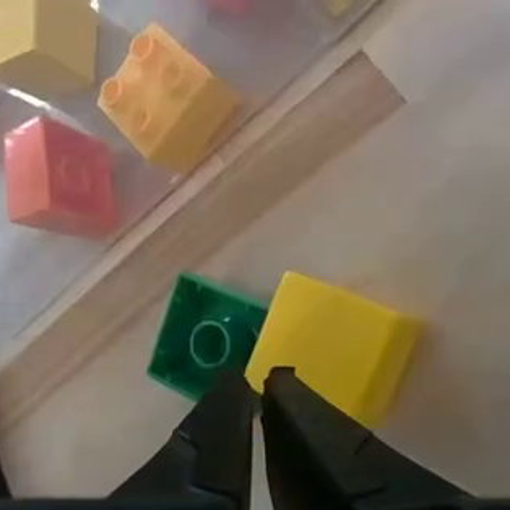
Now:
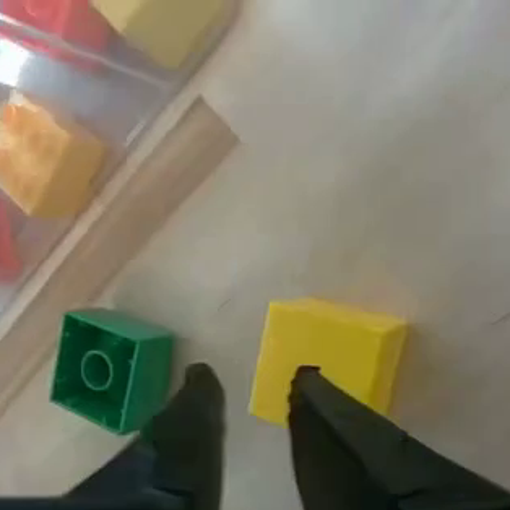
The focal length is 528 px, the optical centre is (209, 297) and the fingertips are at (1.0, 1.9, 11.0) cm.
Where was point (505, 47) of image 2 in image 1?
out of view
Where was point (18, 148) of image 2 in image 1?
[147, 83]
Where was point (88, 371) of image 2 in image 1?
[198, 344]
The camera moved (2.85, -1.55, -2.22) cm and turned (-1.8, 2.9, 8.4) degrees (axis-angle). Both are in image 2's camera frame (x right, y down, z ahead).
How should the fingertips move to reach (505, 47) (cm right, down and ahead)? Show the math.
Match in image 1: out of view, so can't triangulate
Estimated depth ≈ 12.8 cm
Right of the camera = (x - centre x) × depth / focal length = (505 - 209) × 12.8 / 528 = 7.2 cm
Down from the camera = (y - centre y) × depth / focal length = (47 - 297) × 12.8 / 528 = -6.1 cm
From the fingertips = (right, down, depth) - fingertips = (7.2, -6.1, 12.8) - (1.0, 1.9, 11.0) = (6.2, -8.0, 1.8) cm
Would closing now pinch that exact spot? no
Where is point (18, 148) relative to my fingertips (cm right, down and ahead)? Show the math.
Match in image 1: (147, 83)
Lens distortion: small
Without the rotation = (147, 83) rotated by (1.8, -2.9, -8.4) degrees = (86, 75)
Disparity in y = 75 - 148 = -73 px
Pixels from centre = 75 - 297 = -222 px
Depth = (focal length × move down - pixels from centre × move ahead) / disparity = (528 × (-1.55) - (-222) × (-2.22)) / (-73) = (-818.4 - 492.84) / (-73) = -1311.24 / (-73) = 18.0 cm
Right of the camera = (x - centre x) × depth / focal length = (18 - 209) × 18.0 / 528 = -6.5 cm
Down from the camera = (y - centre y) × depth / focal length = (148 - 297) × 18.0 / 528 = -5.1 cm
From the fingertips = (right, down, depth) - fingertips = (-6.5, -5.1, 18.0) - (1.0, 1.9, 11.0) = (-7.5, -7.0, 7.0) cm
Would closing now pinch that exact spot? no
